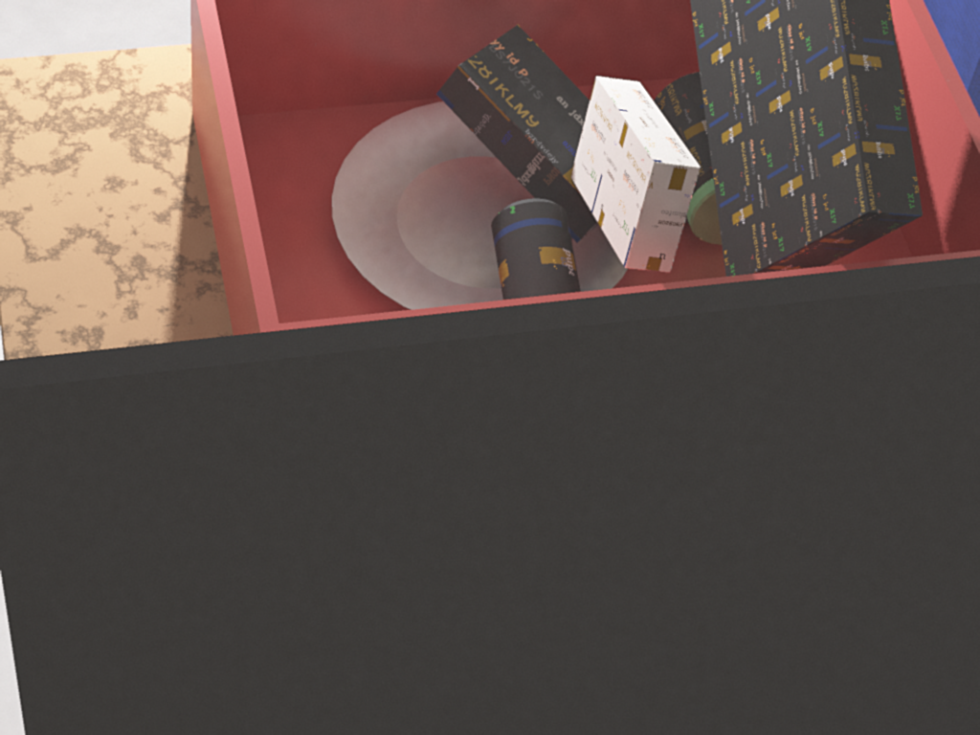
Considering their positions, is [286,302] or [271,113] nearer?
[286,302]

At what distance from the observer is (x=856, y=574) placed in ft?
5.020

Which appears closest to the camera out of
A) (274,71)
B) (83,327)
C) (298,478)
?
(298,478)

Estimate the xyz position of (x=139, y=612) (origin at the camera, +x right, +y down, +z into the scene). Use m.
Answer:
(-0.221, 0.155, 1.372)

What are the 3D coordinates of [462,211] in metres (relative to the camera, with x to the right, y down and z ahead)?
(-0.023, -0.133, 1.852)

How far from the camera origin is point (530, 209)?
68.36 inches

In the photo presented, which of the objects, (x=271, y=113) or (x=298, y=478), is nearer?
(x=298, y=478)

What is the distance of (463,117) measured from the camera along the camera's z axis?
5.920 feet

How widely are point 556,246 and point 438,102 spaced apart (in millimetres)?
247

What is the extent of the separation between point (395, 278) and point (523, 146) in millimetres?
150

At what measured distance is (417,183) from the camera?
186.7cm

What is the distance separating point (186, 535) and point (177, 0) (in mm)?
2071

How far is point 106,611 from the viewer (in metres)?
1.362

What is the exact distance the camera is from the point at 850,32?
1629 mm

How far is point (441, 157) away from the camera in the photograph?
1.887m

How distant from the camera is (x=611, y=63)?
76.79 inches

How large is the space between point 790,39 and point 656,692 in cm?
51.1

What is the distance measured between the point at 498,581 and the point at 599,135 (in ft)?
1.437

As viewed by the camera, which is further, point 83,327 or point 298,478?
point 83,327

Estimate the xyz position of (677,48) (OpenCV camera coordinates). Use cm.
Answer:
(16.8, -28.6, 195.3)

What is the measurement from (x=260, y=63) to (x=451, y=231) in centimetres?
21.9

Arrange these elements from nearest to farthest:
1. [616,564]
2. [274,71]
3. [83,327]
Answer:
[616,564] → [83,327] → [274,71]

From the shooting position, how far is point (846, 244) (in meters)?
1.666
